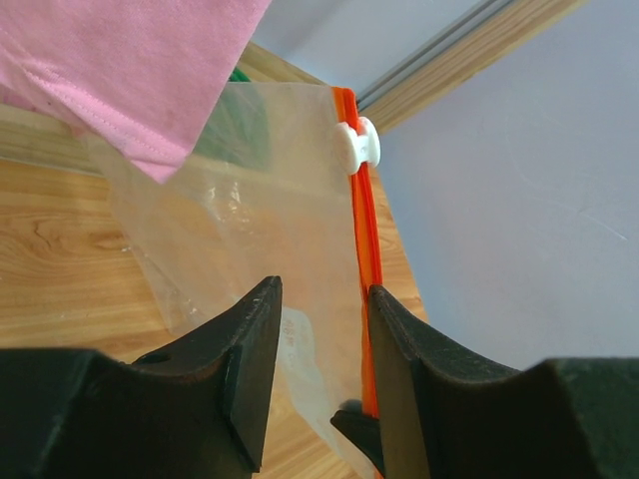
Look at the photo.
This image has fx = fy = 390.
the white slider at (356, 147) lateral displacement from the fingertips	0.009 meters right
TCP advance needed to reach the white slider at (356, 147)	0.007 meters
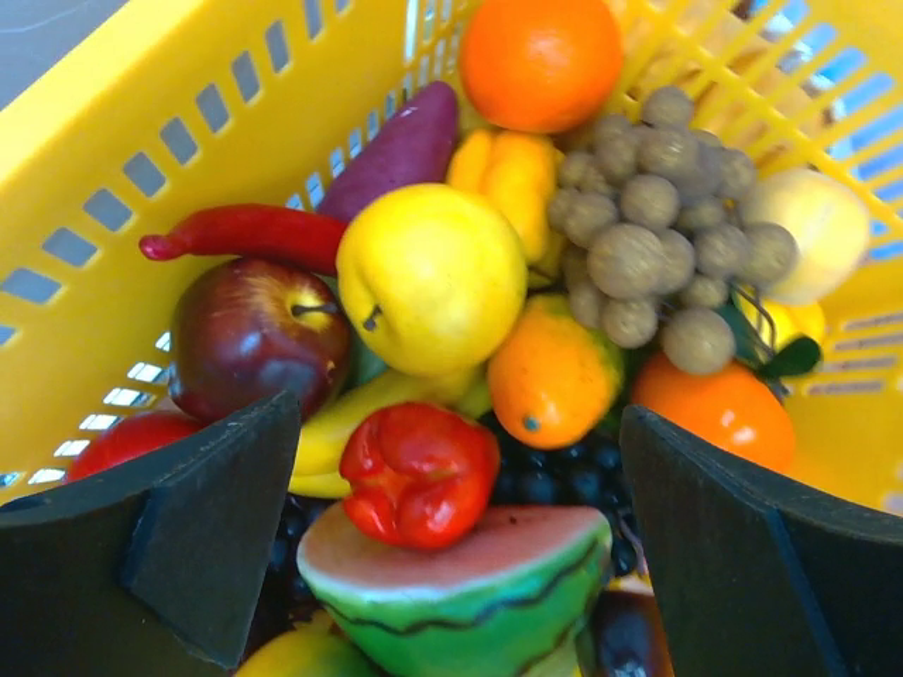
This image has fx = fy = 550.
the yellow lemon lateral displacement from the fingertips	0.011 meters left
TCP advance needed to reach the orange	0.166 meters
